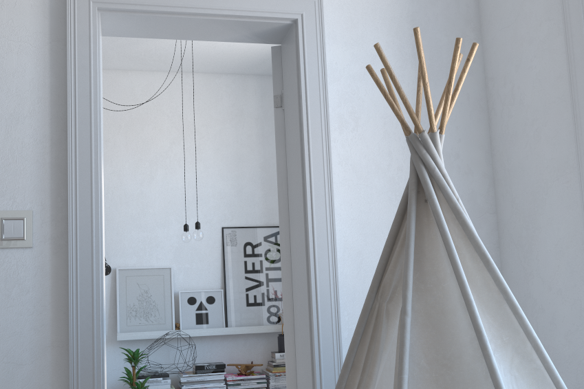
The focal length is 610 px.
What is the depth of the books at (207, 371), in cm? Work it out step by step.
Opposite edges: (193, 372), (224, 370)
Actual size ≈ 24.8 cm
Size in pixels = sqrt((224 - 193)^2 + (372 - 370)^2) = 31 px
Distance = focal length * actual size / size in pixels = 610 * 24.8 / 31 = 488.0 cm
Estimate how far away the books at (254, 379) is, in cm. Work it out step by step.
Opposite edges: (242, 379), (266, 378)
Actual size ≈ 19.2 cm
Size in pixels = sqrt((266 - 242)^2 + (379 - 378)^2) = 24 px
Distance = focal length * actual size / size in pixels = 610 * 19.2 / 24 = 488.0 cm
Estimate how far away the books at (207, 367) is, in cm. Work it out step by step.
Opposite edges: (193, 368), (225, 367)
Actual size ≈ 25.4 cm
Size in pixels = sqrt((225 - 193)^2 + (368 - 367)^2) = 32 px
Distance = focal length * actual size / size in pixels = 610 * 25.4 / 32 = 484.2 cm
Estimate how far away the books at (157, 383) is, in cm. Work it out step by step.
Opposite edges: (146, 384), (171, 384)
Actual size ≈ 19.1 cm
Size in pixels = 171 - 146 = 25 px
Distance = focal length * actual size / size in pixels = 610 * 19.1 / 25 = 466.0 cm
